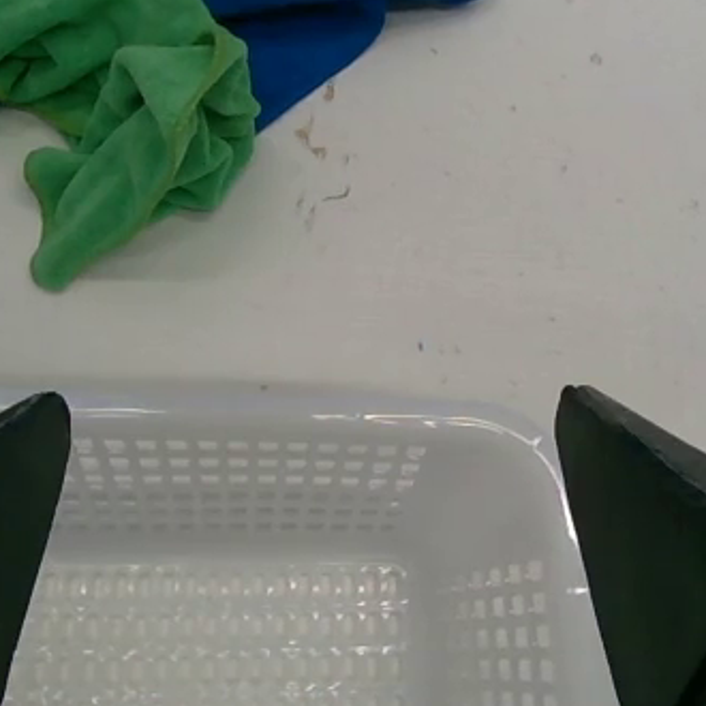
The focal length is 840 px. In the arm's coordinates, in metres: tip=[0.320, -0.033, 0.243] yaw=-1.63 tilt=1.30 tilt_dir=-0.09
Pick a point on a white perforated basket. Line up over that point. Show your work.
White perforated basket: at (287, 582)
Spot straight below the gripper: (283, 558)
Gap right in the picture ≈ 0.003 m
Gap up in the picture ≈ -0.010 m
Picture right, in the arm's axes = (cos(yaw), sin(yaw)) = (cos(-1.63), sin(-1.63)) = (-0.059, -0.998)
Picture up, in the arm's axes = (-sin(yaw), cos(yaw)) = (0.998, -0.059)
Move = gap right · picture right + gap up · picture up = 0.003 · (-0.059, -0.998) + (-0.010) · (0.998, -0.059) = (-0.010, -0.002) m
Goal = tip + move = (0.320, -0.033) + (-0.010, -0.002) = (0.310, -0.035) m
Length of the move = √((-0.010)² + (-0.002)²) = 0.010 m
Lined up to begin with (within 0.02 m)? 0.010 < 0.02, so yes
